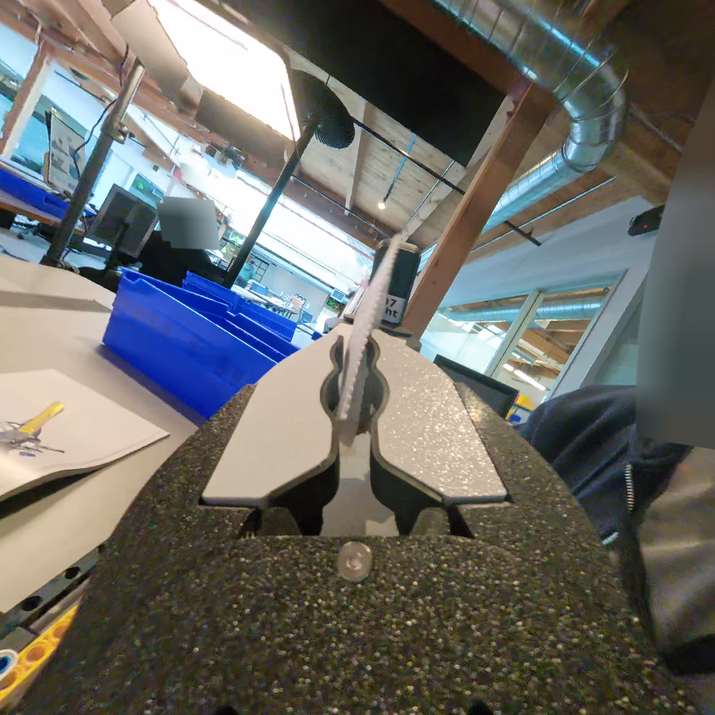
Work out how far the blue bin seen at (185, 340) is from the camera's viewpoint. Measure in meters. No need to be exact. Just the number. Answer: 0.4
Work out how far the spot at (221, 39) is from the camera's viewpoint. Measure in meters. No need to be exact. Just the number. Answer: 0.5
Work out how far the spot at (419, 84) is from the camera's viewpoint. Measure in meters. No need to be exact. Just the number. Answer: 1.9
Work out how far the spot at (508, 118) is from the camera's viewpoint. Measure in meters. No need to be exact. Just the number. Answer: 1.9
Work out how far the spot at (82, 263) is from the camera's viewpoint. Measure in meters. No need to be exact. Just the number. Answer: 3.8
